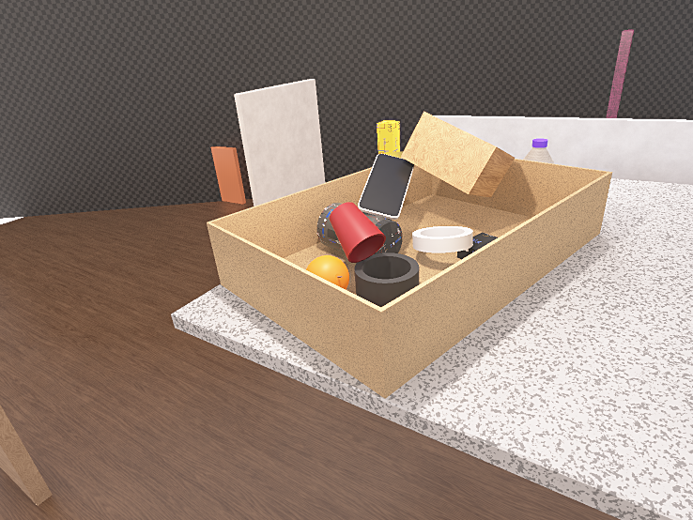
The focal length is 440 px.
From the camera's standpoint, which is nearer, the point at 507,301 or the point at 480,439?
the point at 480,439

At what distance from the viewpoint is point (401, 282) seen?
0.645 metres

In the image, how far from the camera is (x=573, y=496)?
0.415 metres

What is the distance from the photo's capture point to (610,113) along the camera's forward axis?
1.944 m

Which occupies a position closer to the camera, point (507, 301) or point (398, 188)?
point (507, 301)

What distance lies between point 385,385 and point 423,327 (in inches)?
3.16

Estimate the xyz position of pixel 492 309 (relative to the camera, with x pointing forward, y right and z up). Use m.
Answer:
(0.631, 0.208, -0.070)

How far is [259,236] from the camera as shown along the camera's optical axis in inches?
31.46

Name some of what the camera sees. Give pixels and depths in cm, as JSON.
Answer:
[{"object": "bin", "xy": [456, 157], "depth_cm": 77.8}, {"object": "cup", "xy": [356, 232], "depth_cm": 66.1}, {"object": "phone", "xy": [386, 187], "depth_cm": 80.7}]

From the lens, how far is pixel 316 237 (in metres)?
0.896

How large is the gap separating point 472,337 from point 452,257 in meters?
0.233

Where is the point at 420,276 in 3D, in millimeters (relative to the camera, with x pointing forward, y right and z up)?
(749, 125, -28)

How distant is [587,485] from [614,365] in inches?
7.20

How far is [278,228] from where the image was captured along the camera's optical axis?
32.40 inches

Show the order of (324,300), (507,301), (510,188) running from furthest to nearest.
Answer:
(510,188), (507,301), (324,300)

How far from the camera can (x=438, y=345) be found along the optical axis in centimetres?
55.5

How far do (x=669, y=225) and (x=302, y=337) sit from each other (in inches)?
29.50

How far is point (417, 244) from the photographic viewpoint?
0.755 metres
